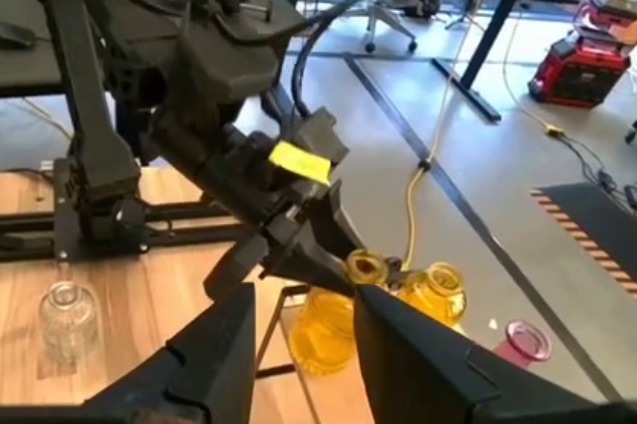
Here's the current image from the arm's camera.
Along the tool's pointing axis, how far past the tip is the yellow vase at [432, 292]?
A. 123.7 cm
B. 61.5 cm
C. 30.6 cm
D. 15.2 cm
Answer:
C
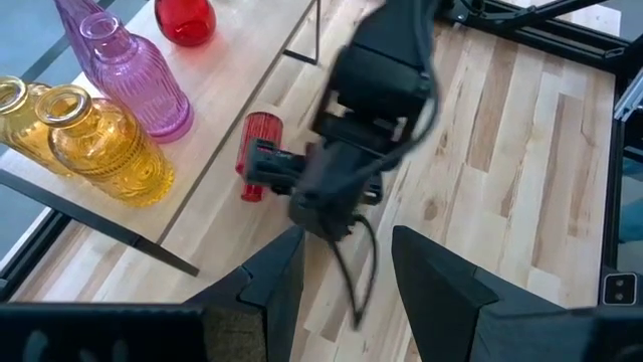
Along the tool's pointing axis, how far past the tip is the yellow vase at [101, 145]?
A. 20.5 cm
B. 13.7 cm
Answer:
B
